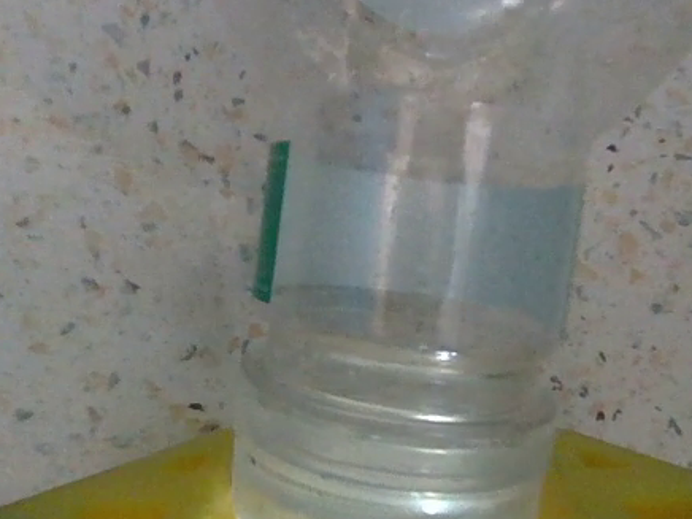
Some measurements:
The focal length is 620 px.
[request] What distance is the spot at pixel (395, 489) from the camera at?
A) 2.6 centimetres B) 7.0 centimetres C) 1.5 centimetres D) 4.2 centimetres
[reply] B
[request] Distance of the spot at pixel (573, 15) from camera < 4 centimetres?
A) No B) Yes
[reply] A
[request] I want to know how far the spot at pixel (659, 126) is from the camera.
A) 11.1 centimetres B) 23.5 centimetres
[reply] A
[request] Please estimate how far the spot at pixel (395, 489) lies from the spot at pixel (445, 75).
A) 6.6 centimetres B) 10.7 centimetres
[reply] A
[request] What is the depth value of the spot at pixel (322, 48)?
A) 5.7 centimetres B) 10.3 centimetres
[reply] B
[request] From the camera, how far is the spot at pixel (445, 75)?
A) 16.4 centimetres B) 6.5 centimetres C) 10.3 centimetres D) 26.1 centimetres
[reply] C
